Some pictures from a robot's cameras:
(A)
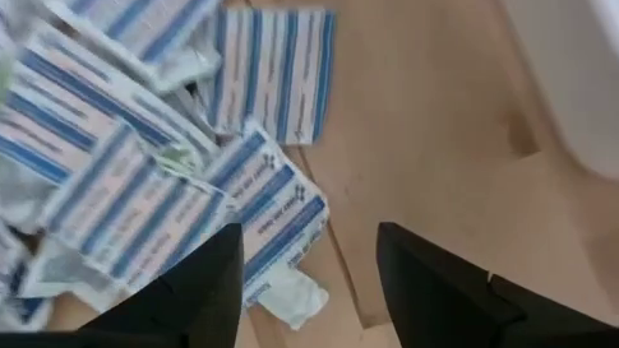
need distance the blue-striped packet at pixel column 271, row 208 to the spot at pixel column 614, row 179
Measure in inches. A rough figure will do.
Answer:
approx. 5 inches
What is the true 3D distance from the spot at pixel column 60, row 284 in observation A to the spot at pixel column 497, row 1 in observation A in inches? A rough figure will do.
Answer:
approx. 8 inches
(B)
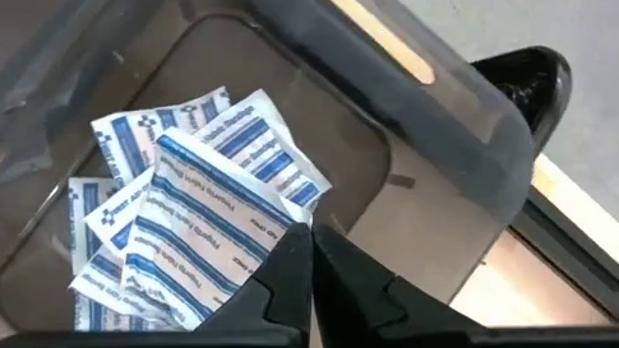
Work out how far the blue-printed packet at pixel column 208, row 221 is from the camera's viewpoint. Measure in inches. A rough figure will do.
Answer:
approx. 6 inches
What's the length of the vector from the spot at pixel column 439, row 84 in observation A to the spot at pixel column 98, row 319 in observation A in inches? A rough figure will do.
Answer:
approx. 6 inches
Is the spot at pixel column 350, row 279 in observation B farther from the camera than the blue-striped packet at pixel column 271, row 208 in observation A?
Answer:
nope
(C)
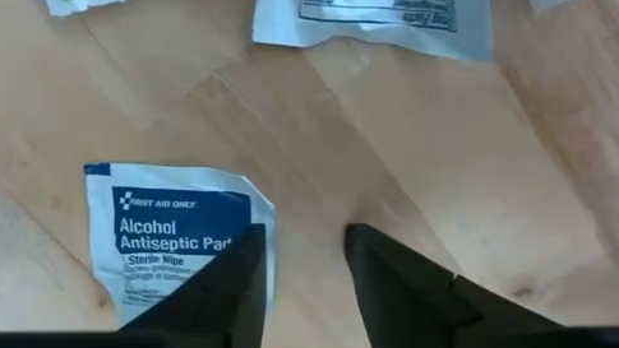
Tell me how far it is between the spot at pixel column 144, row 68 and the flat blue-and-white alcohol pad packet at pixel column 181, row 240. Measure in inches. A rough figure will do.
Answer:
approx. 2 inches
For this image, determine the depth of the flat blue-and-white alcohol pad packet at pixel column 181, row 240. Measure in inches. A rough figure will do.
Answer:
approx. 4 inches
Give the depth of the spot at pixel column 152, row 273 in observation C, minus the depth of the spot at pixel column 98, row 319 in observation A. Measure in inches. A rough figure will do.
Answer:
2 inches
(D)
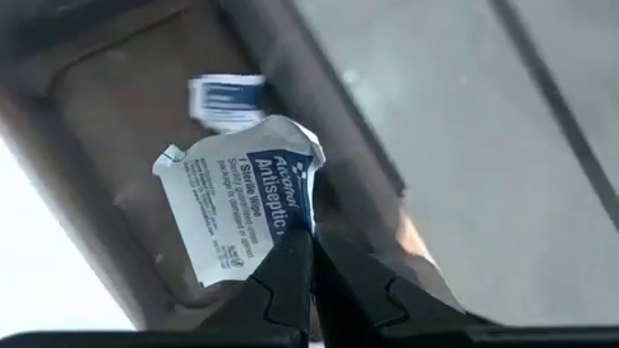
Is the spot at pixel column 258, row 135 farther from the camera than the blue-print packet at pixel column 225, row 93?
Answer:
nope
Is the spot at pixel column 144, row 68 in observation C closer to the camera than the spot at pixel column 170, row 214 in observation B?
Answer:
yep
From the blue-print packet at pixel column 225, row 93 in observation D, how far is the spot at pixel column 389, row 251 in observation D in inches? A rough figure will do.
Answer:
approx. 6 inches
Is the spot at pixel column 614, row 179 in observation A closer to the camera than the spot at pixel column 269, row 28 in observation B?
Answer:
yep
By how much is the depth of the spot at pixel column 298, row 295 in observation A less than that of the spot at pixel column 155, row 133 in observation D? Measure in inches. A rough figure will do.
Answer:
3 inches
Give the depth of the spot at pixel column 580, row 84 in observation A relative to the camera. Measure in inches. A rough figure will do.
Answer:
approx. 6 inches
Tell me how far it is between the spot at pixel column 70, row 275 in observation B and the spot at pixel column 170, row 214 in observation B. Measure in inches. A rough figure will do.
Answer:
approx. 3 inches
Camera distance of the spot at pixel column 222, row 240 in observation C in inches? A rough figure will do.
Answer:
approx. 4 inches
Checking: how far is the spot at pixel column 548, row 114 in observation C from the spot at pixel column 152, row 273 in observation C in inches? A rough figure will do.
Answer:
approx. 4 inches
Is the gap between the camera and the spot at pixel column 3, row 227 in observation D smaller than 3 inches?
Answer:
nope
